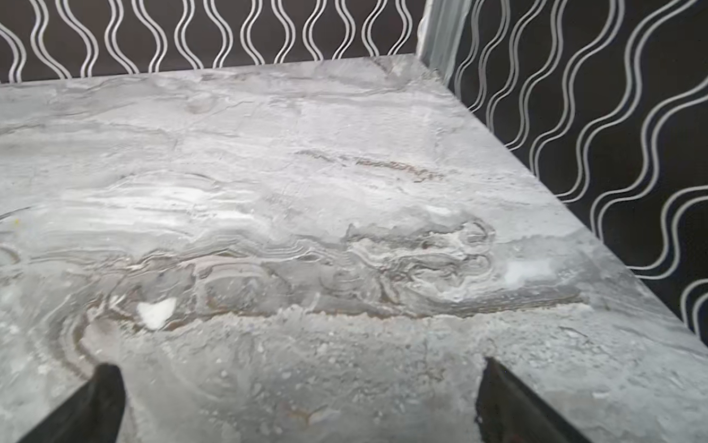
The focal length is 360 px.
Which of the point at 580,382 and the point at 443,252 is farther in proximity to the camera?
the point at 443,252

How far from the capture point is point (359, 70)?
0.426 meters

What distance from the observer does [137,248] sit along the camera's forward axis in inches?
8.75

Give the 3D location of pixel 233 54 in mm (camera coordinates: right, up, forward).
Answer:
(-161, 208, 436)

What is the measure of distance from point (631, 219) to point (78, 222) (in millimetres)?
426

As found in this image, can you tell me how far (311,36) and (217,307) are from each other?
0.377 meters

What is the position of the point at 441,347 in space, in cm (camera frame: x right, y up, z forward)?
(4.5, -6.2, 20.8)

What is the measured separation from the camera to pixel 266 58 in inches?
17.86

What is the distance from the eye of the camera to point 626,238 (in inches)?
13.01

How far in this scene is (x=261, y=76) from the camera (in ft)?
1.302

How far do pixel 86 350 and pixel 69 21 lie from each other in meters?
0.383

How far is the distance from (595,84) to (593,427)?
10.00 inches

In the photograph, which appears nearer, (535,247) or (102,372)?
(102,372)

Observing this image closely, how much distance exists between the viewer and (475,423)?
18.6cm

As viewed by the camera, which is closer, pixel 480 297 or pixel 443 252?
pixel 480 297

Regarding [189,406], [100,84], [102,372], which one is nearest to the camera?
[102,372]

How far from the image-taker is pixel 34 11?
13.24 inches

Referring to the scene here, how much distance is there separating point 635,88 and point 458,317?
0.224m

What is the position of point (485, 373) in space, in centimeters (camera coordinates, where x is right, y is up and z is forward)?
(3.3, -3.6, 10.4)

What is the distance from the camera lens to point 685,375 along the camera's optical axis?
0.218 meters

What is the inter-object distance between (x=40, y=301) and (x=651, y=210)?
0.426 metres

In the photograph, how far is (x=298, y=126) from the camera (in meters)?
0.335

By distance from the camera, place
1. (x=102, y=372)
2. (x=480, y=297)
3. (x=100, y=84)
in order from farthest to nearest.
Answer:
(x=100, y=84), (x=480, y=297), (x=102, y=372)
